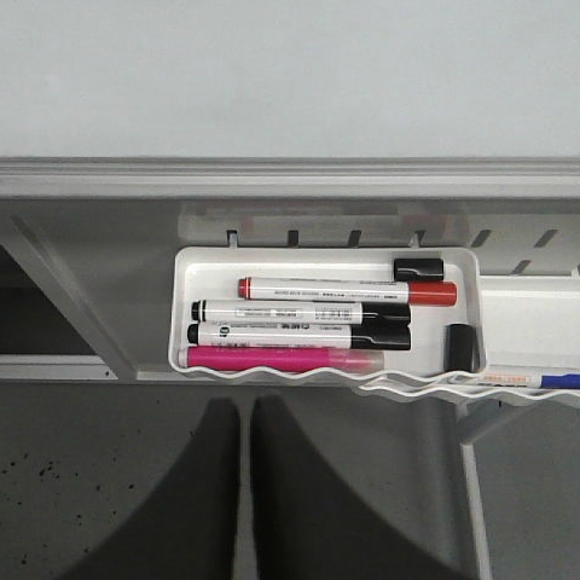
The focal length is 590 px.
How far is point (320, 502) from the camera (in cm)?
7.7
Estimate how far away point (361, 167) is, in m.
0.259
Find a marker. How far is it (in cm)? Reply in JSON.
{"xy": [253, 289], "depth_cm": 39.7}
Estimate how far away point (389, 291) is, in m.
0.395
